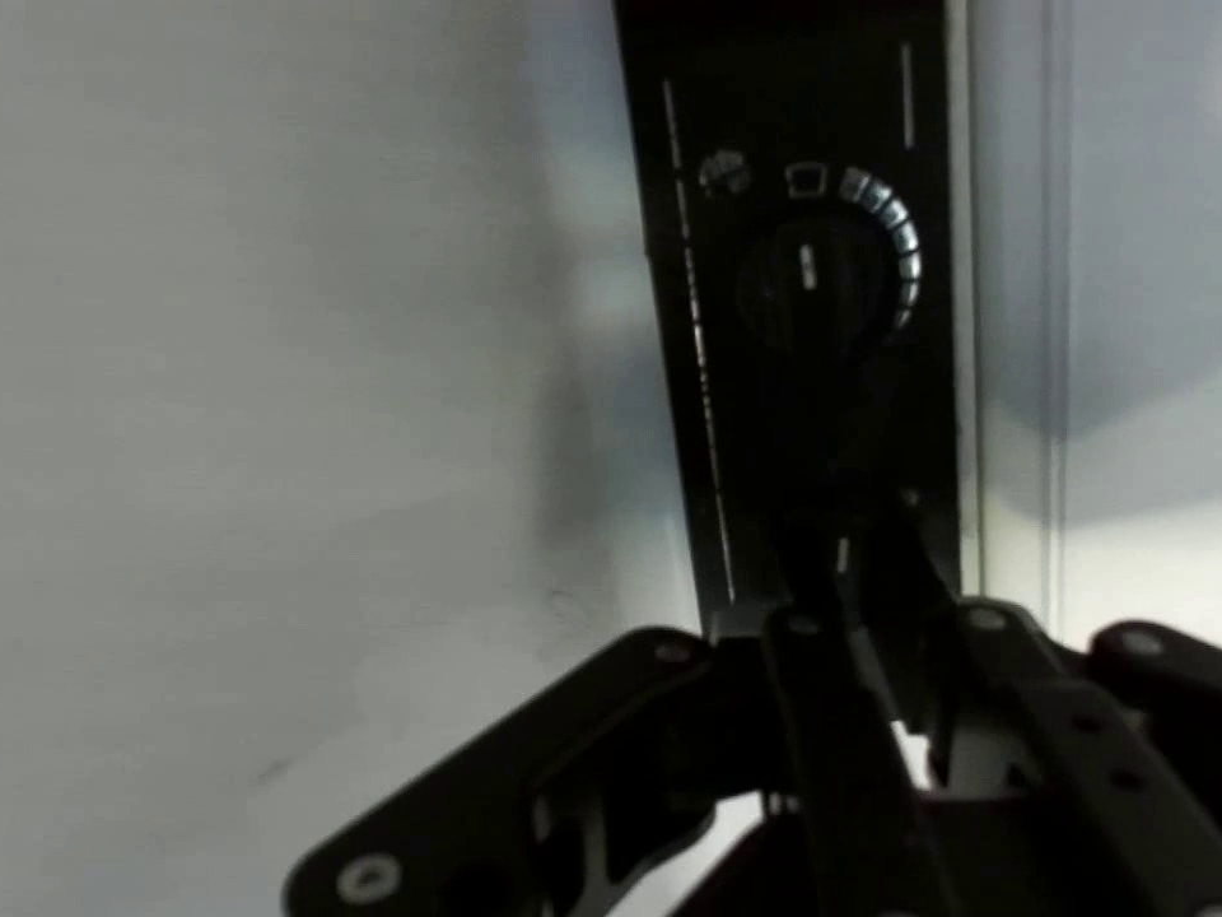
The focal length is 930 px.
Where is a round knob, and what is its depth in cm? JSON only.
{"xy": [812, 278], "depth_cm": 15.0}
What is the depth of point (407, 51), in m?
0.123
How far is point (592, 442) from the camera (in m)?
0.162
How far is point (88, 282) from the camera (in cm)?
9.0
